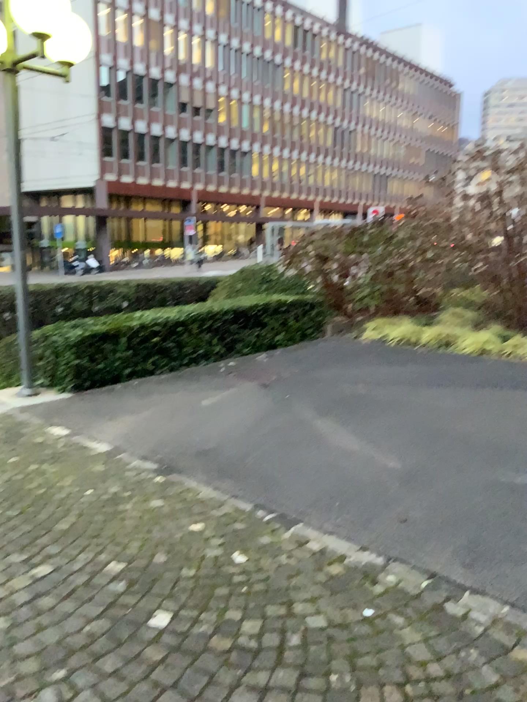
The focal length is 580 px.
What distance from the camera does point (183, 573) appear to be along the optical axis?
2.72 meters

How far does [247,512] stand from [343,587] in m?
0.86

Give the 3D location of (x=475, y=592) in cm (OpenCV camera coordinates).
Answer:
(95, 111, 260)

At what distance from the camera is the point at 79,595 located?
8.41ft

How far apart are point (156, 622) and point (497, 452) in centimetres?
296

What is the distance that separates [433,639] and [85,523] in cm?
190

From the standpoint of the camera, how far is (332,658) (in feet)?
7.09

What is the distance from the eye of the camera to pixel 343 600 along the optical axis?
8.28 feet

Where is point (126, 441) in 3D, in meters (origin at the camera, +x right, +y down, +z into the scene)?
(-1.05, 0.76, 4.51)

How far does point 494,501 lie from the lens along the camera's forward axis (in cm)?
349

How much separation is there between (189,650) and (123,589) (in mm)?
522

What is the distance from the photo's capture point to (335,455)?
4.27m

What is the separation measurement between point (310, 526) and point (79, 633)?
52.5 inches

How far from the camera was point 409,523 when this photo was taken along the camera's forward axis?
3229 mm

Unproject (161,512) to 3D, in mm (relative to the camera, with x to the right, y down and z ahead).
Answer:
(-575, 972, 3342)

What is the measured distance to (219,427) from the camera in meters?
4.86

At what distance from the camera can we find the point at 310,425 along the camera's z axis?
495cm
